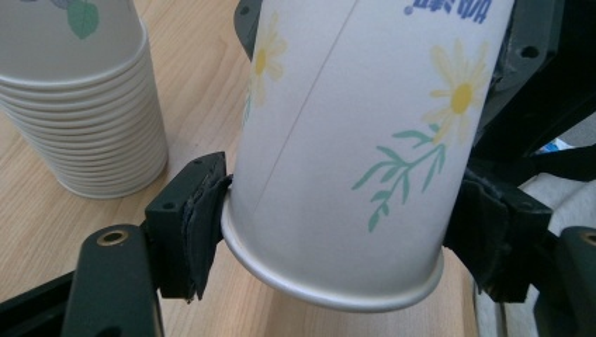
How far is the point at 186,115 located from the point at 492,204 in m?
0.236

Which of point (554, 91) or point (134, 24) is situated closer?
point (134, 24)

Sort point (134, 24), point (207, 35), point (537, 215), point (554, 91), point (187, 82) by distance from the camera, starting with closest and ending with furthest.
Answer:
1. point (537, 215)
2. point (134, 24)
3. point (554, 91)
4. point (187, 82)
5. point (207, 35)

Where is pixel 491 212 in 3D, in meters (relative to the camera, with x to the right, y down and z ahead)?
(0.040, 0.009, 0.063)

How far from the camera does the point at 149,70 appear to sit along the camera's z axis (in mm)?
162

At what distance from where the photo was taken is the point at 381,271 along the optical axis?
0.062 meters

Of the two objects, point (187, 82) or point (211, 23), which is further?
point (211, 23)

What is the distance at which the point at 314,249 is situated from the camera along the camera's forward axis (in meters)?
0.060

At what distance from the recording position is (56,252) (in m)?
0.174

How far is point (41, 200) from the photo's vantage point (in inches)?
7.42

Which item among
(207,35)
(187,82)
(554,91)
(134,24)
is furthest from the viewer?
(207,35)

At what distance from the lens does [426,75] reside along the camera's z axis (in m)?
0.048

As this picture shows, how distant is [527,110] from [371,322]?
0.197 metres

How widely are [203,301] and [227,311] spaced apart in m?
0.015

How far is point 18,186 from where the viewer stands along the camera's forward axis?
190 millimetres

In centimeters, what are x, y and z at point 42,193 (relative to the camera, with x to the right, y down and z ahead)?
(-16.1, 1.5, 19.1)

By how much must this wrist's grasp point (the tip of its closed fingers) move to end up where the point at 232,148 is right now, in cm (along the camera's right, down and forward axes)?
(-6.2, -1.8, 13.2)

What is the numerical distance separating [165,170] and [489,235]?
20.7 centimetres

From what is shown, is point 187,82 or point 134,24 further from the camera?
point 187,82

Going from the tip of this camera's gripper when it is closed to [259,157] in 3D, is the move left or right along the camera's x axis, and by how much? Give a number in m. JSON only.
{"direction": "left", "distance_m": 0.018}

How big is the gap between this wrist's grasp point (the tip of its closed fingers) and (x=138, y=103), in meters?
0.112

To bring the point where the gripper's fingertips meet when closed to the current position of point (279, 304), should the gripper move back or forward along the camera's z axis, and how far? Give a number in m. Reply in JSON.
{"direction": "forward", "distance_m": 0.073}

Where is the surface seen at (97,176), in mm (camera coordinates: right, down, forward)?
(-118, 4, 179)

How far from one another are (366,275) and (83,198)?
7.93 inches

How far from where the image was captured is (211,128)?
24.9 cm

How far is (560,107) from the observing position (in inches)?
8.49
